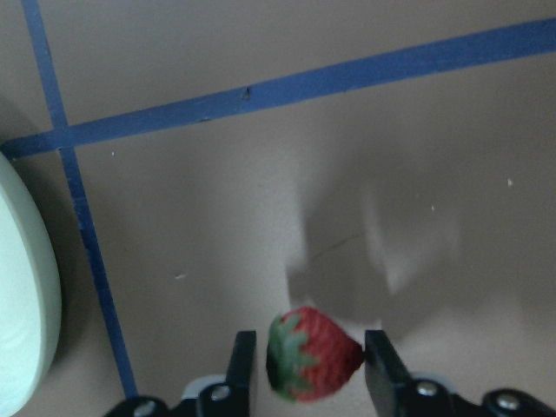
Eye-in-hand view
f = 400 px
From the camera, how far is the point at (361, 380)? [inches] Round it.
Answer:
7
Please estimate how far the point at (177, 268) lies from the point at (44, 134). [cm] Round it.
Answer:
9
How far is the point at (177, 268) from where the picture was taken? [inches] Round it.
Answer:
7
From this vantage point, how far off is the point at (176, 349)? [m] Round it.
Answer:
0.20
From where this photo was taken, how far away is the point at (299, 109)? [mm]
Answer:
151
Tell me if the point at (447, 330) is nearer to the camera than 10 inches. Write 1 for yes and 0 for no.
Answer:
1
